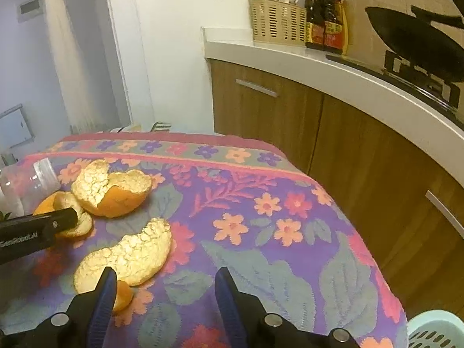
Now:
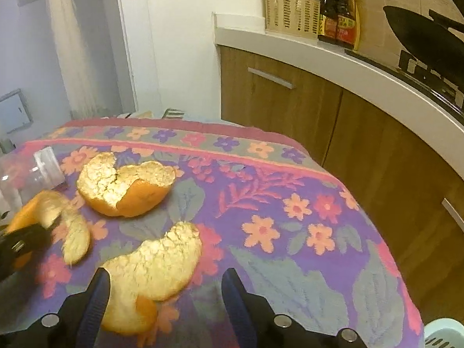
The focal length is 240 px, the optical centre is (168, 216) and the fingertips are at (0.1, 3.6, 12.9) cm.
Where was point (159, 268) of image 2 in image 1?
[137, 259]
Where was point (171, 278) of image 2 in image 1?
[146, 267]
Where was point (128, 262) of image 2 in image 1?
[111, 254]
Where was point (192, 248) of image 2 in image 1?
[164, 241]
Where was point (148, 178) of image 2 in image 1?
[124, 185]
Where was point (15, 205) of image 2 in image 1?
[17, 208]
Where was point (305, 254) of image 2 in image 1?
[272, 245]
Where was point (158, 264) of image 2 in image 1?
[136, 256]
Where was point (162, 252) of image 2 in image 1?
[140, 245]
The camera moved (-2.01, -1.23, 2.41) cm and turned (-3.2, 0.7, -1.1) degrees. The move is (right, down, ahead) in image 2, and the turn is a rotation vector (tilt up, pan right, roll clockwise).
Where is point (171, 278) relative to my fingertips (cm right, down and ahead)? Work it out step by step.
Same point in image 1: (146, 267)
Lens distortion: small
Corrected for the turn = (146, 267) rotated by (3.2, -0.7, 1.1) degrees = (142, 253)
Parallax in x = 142 - 171 = -29 px
Pixels from centre = 142 - 168 = -26 px
Depth = (focal length × move right - pixels from centre × move ahead) / parallax = (240 × (-2.01) - (-26) × 2.41) / (-29) = (-482.4 - (-62.66)) / (-29) = -419.74 / (-29) = 14.5 cm
Right of the camera = (x - centre x) × depth / focal length = (171 - 168) × 14.5 / 240 = 0.2 cm
Down from the camera = (y - centre y) × depth / focal length = (278 - 216) × 14.5 / 240 = 3.7 cm
Offset = (right, down, depth) - fingertips = (0.2, 3.7, 14.5) - (0.1, 3.6, 12.9) = (0.1, 0.1, 1.6) cm
Between the fingers? maybe
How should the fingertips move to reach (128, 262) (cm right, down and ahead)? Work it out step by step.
Same point in image 1: (111, 254)
Lens distortion: small
Corrected for the turn = (111, 254) rotated by (3.2, -0.7, 1.1) degrees = (108, 239)
Parallax in y = 239 - 262 = -23 px
Pixels from centre = 239 - 216 = 23 px
Depth = (focal length × move down - pixels from centre × move ahead) / parallax = (240 × (-1.23) - 23 × 2.41) / (-23) = (-295.2 - 55.43) / (-23) = -350.63 / (-23) = 15.2 cm
Right of the camera = (x - centre x) × depth / focal length = (128 - 168) × 15.2 / 240 = -2.5 cm
Down from the camera = (y - centre y) × depth / focal length = (262 - 216) × 15.2 / 240 = 2.9 cm
Offset = (right, down, depth) - fingertips = (-2.5, 2.9, 15.2) - (0.1, 3.6, 12.9) = (-2.6, -0.7, 2.3) cm
Between the fingers? no
